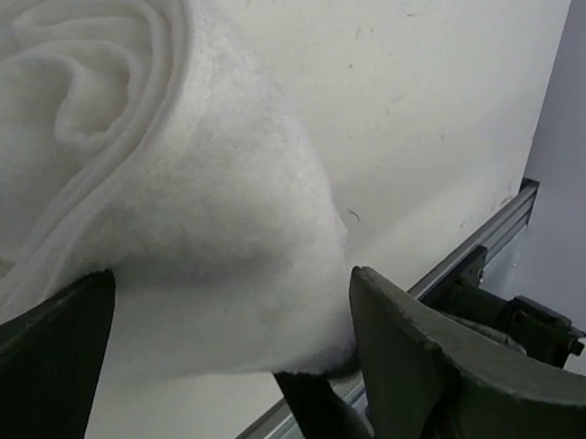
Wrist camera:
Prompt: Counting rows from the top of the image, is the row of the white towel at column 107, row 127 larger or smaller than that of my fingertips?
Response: Smaller.

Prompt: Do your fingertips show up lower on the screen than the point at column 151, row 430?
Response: No.

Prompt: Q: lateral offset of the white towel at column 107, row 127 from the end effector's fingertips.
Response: 3.0cm to the left.

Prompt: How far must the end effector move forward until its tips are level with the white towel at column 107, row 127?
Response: About 1.6cm.

